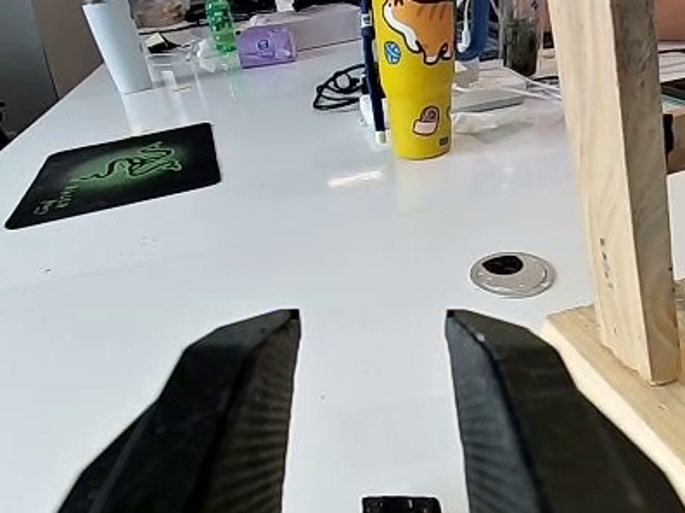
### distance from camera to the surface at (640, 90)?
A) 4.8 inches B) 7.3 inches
B

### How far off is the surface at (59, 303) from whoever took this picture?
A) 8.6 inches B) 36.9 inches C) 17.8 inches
C

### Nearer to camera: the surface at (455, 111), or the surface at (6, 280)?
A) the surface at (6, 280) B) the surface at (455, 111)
A

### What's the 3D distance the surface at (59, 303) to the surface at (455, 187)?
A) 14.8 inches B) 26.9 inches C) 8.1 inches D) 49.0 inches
A

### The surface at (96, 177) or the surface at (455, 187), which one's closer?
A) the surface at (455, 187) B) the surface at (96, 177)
A

